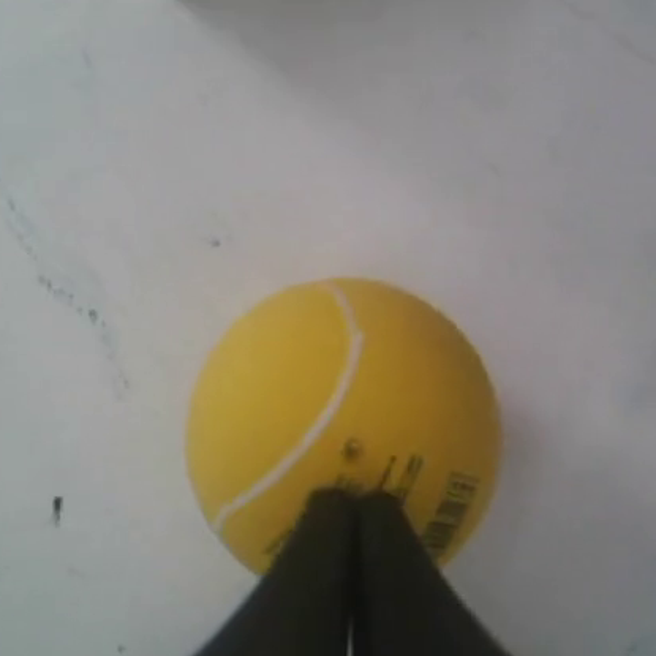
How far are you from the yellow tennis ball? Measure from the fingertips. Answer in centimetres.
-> 1.9 cm
